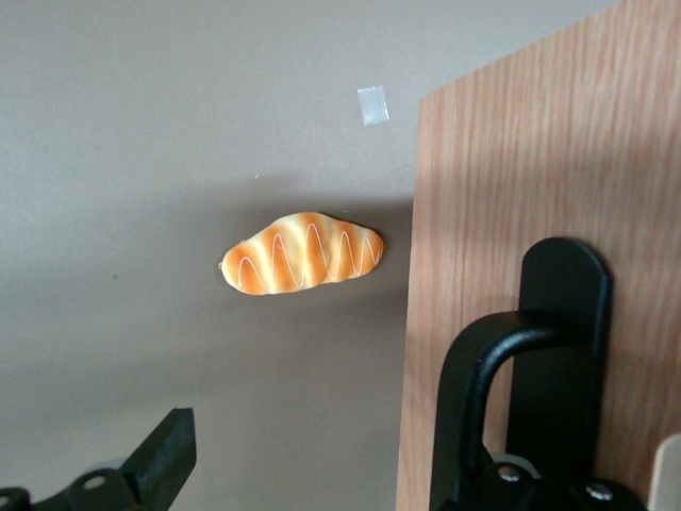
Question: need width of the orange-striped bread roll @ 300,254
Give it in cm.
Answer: 6.1 cm

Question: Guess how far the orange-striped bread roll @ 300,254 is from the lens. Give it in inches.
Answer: 12.6 in

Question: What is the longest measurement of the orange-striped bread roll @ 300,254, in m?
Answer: 0.133 m

